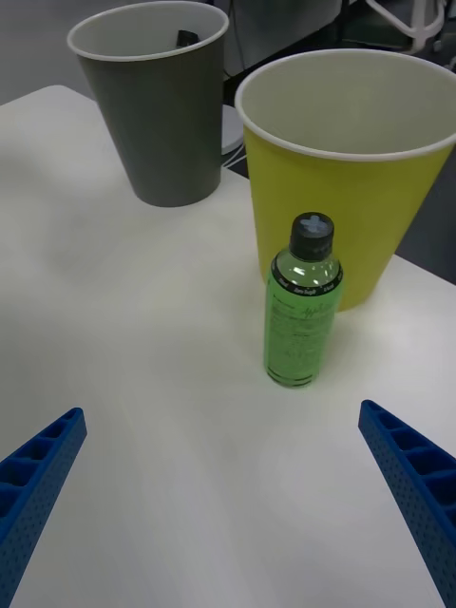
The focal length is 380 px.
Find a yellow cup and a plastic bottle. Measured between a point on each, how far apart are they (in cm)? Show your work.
Yellow cup: at (342, 171), depth: about 28.5 cm
Plastic bottle: at (303, 304), depth: about 28.8 cm
Offset in the image plane: about 10.6 cm
Depth offset = 28.8 - 28.5 = 0.3 cm
Total distance = sqrt(offset in the image plane^2 + depth offset^2) = sqrt(10.6^2 + 0.3^2) = 10.6 cm
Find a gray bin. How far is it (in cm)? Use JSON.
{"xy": [161, 114], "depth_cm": 47.8}
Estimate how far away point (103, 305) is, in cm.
49.7
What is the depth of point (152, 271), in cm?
53.0
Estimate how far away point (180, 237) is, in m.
0.57
